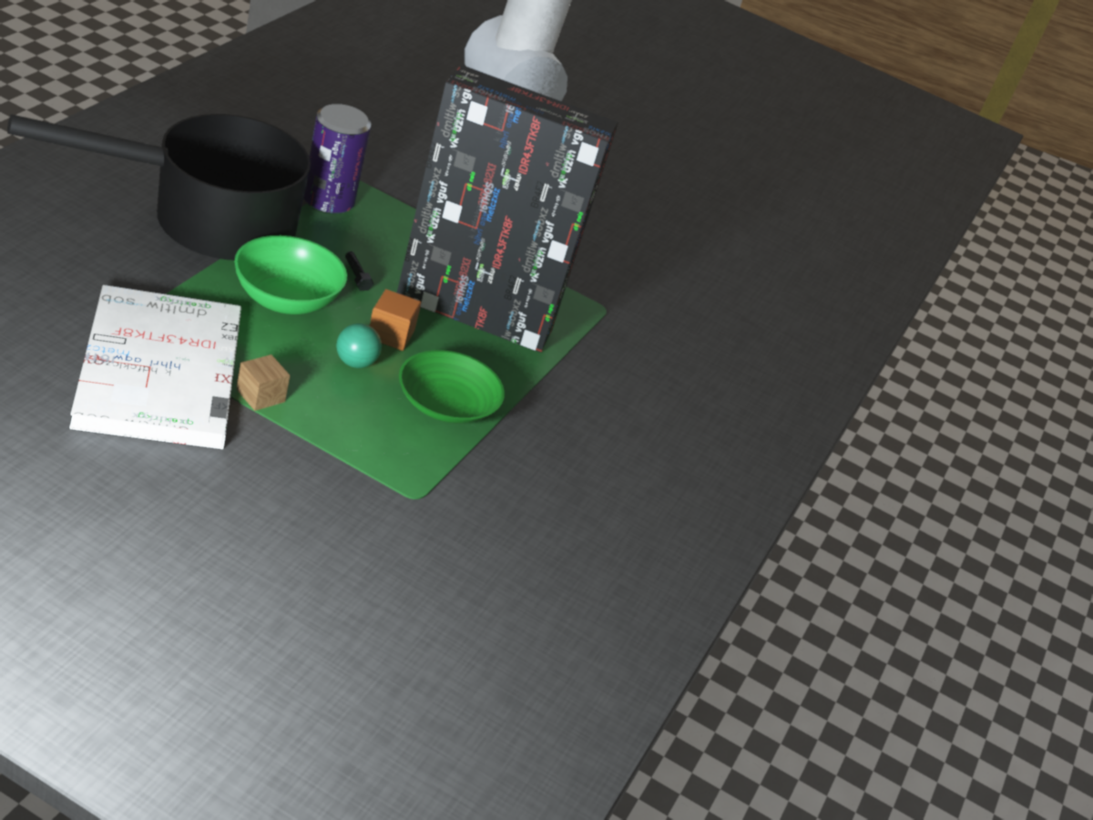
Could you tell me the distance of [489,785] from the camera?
4.184ft

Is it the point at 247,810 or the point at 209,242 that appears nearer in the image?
the point at 247,810

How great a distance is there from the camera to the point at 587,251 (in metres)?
1.964

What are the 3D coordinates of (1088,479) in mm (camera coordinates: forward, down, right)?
(3516, 162, 1263)

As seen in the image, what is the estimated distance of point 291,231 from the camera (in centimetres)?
178.8

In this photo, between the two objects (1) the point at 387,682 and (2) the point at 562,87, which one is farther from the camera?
(2) the point at 562,87

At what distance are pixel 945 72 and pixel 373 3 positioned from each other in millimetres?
2939

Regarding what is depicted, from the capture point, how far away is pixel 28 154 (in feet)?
5.953

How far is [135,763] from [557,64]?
1.097 m

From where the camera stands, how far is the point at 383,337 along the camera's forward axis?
5.560 feet

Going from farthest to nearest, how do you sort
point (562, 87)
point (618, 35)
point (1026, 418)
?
point (1026, 418), point (618, 35), point (562, 87)

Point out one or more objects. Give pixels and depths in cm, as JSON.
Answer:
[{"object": "book", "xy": [158, 368], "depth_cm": 154.4}, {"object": "box", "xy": [503, 206], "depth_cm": 166.7}]

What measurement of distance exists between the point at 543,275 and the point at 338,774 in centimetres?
66.5

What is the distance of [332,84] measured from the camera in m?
2.135

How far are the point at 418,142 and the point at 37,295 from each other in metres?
0.633

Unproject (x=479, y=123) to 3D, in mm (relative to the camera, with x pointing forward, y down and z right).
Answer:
(1617, -307, -72)

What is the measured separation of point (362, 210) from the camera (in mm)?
1902

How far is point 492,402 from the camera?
1.646 meters
